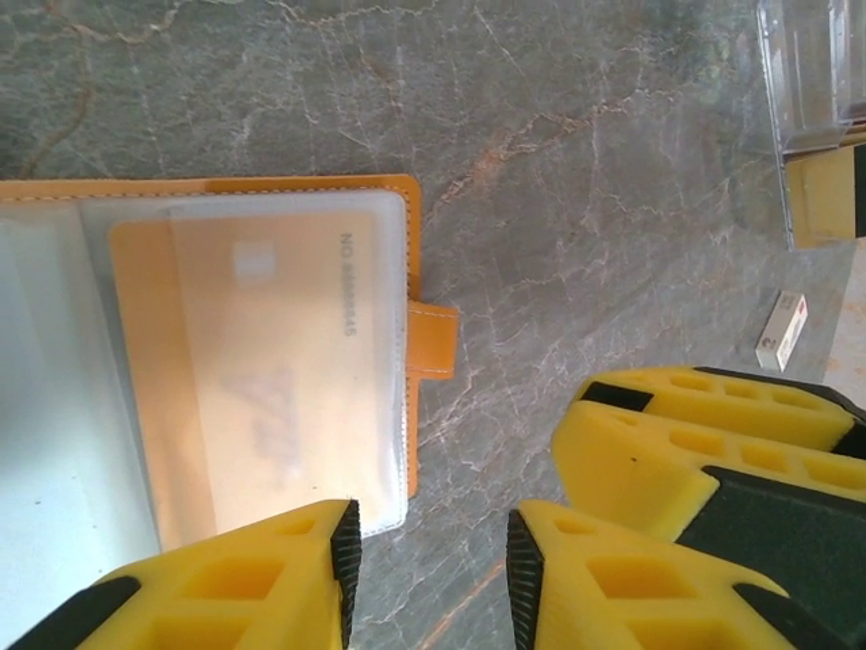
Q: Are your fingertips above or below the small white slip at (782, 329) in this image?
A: below
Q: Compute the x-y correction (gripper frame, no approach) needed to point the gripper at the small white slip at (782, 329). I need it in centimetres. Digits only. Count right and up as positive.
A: (+26.1, -10.2)
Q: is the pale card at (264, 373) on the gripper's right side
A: nope
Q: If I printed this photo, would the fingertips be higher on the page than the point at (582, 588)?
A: yep
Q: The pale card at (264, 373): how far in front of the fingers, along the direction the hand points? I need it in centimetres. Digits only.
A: 3.9
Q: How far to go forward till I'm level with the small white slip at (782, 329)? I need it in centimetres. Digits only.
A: 28.9
